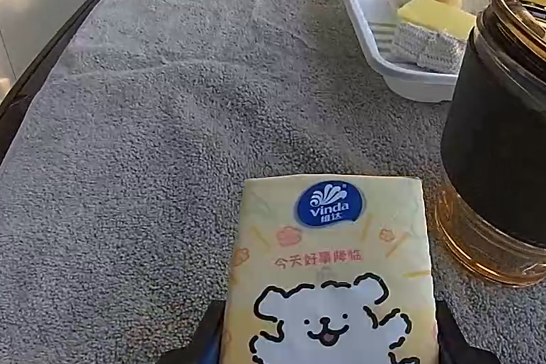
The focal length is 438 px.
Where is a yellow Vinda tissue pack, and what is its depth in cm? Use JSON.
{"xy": [329, 308], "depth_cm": 10.2}
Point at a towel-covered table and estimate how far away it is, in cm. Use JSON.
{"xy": [159, 145], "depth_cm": 22.8}
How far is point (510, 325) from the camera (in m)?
0.171
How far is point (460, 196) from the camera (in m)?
0.166
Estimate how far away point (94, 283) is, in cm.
16.9
